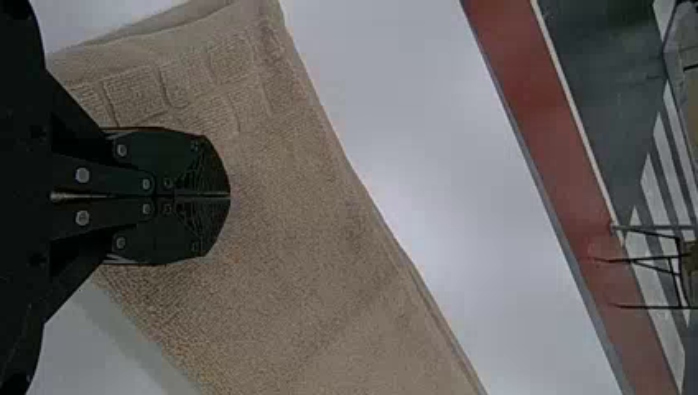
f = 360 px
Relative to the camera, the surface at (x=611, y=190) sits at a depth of 10 ft.
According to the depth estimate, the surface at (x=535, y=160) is 7 ft from the camera.
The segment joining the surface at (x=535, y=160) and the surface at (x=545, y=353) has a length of 7 ft.
